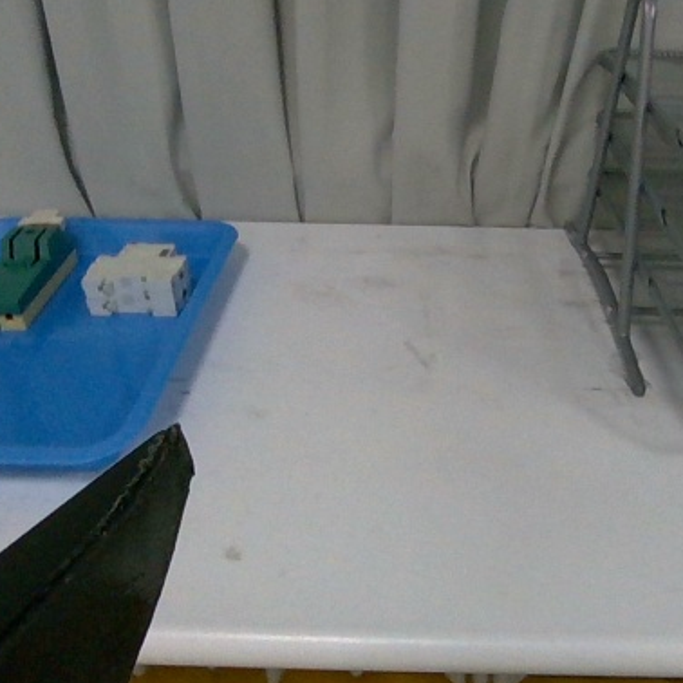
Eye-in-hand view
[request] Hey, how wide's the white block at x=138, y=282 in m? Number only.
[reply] 0.086
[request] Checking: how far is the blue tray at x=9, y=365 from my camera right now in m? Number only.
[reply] 0.546
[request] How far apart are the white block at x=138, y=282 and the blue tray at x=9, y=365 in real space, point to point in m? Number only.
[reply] 0.113
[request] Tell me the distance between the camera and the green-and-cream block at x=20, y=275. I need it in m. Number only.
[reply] 0.600
